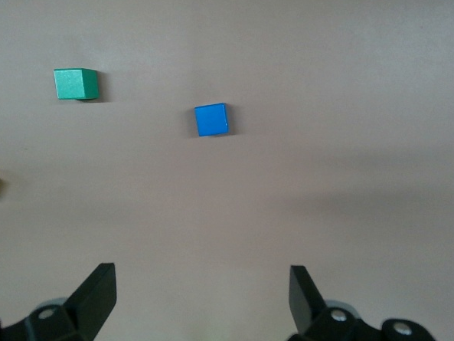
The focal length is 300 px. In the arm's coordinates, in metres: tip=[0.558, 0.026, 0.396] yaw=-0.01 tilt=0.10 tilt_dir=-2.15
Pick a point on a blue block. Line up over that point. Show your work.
Blue block: pixel (212, 122)
Spot straight below the gripper: (229, 152)
Gap right in the picture ≈ -0.028 m
Gap up in the picture ≈ 0.059 m
Picture right, in the arm's axes = (cos(yaw), sin(yaw)) = (cos(-0.01), sin(-0.01)) = (1.000, -0.010)
Picture up, in the arm's axes = (-sin(yaw), cos(yaw)) = (0.010, 1.000)
Move = gap right × picture right + gap up × picture up = -0.028 × (1.000, -0.010) + 0.059 × (0.010, 1.000) = (-0.027, 0.059) m
Goal = tip + move = (0.558, 0.026) + (-0.027, 0.059) = (0.531, 0.085) m
Distance to move = √((-0.027)² + 0.059²) = 0.065 m
Lined up before the move (within 0.02 m)? 0.065 ≥ 0.02, so no
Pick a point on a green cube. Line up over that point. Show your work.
Green cube: pixel (74, 83)
Spot straight below the gripper: (229, 152)
Gap right in the picture ≈ -0.256 m
Gap up in the picture ≈ 0.126 m
Picture right, in the arm's axes = (cos(yaw), sin(yaw)) = (cos(-0.01), sin(-0.01)) = (1.000, -0.010)
Picture up, in the arm's axes = (-sin(yaw), cos(yaw)) = (0.010, 1.000)
Move = gap right × picture right + gap up × picture up = -0.256 × (1.000, -0.010) + 0.126 × (0.010, 1.000) = (-0.255, 0.129) m
Goal = tip + move = (0.558, 0.026) + (-0.255, 0.129) = (0.303, 0.155) m
Distance to move = √((-0.255)² + 0.129²) = 0.286 m
Lined up before the move (within 0.02 m)? 0.286 ≥ 0.02, so no
